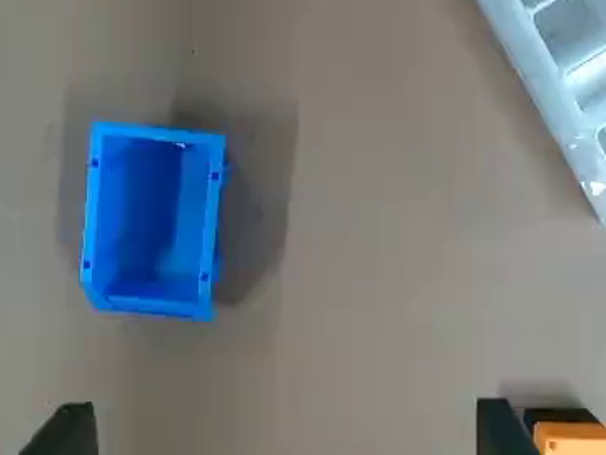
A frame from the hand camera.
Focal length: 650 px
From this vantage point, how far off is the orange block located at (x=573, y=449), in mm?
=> 611 millimetres
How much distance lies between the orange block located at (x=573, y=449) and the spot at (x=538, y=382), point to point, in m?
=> 0.072 metres
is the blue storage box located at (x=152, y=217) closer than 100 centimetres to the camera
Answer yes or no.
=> yes
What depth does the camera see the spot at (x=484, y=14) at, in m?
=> 0.596 metres
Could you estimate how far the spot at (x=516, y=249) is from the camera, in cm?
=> 63.8 centimetres
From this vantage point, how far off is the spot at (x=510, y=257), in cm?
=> 63.9 centimetres
